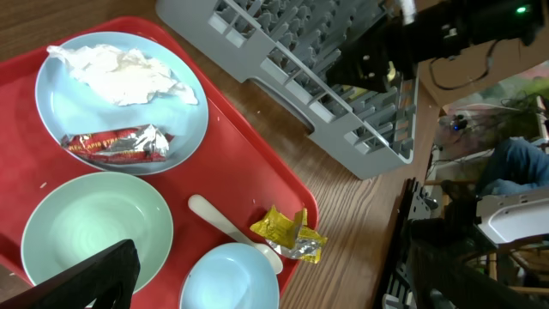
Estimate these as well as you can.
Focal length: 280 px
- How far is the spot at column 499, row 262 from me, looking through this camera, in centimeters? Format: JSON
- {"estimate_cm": 201.7}
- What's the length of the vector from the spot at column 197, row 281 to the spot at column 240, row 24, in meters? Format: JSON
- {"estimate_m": 0.344}
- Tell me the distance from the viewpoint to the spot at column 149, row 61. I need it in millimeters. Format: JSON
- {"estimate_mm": 333}
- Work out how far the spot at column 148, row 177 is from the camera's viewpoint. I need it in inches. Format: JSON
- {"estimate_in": 13.1}
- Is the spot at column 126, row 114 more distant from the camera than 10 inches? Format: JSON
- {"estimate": true}
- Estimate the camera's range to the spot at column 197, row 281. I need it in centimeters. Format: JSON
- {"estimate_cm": 32.9}
